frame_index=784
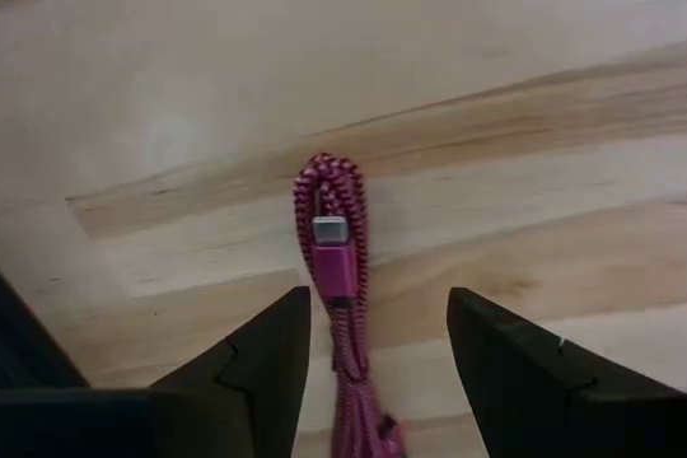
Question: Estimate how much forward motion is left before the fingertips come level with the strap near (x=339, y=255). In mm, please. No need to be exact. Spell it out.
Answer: thirty-five millimetres

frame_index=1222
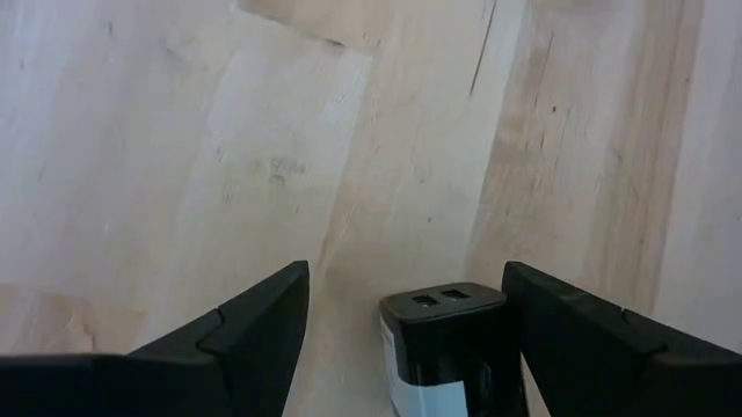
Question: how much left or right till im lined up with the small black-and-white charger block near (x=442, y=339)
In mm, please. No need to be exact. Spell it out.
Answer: six millimetres right

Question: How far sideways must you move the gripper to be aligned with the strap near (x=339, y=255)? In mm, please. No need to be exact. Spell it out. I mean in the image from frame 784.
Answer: twelve millimetres left

